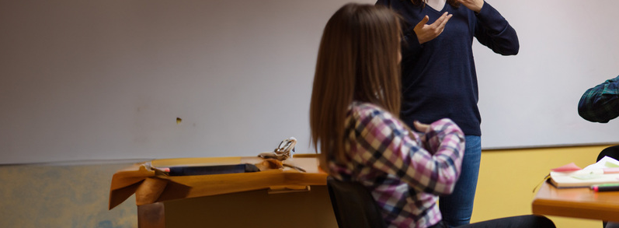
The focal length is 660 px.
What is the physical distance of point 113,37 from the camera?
3.01m

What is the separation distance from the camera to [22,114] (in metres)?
2.96

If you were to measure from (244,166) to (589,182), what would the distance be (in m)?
1.31

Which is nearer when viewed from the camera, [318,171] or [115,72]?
[318,171]

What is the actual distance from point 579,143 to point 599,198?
2.17m

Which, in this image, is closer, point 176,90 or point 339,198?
point 339,198

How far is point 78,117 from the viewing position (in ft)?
9.81

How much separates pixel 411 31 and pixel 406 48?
3.8 inches

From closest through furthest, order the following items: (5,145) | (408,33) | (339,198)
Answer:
(339,198) < (408,33) < (5,145)

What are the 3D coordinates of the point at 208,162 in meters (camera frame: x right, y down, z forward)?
(-0.39, 0.19, 2.67)

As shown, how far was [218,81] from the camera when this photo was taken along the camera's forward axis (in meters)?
3.06

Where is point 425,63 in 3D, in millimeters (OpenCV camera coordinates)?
(412, -178, 2281)

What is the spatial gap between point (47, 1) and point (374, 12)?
194cm

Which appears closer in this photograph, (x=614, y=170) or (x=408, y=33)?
(x=614, y=170)

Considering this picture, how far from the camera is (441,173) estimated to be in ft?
4.49

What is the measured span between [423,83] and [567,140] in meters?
1.46

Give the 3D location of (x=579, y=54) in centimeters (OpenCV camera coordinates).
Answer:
(144, -31, 335)

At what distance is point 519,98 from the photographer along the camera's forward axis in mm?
3274

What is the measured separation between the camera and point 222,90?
307 centimetres

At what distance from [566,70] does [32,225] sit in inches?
104

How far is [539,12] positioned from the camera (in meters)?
3.30

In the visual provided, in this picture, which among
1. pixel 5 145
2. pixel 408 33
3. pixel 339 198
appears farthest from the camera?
pixel 5 145

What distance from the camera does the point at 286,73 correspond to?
3120mm
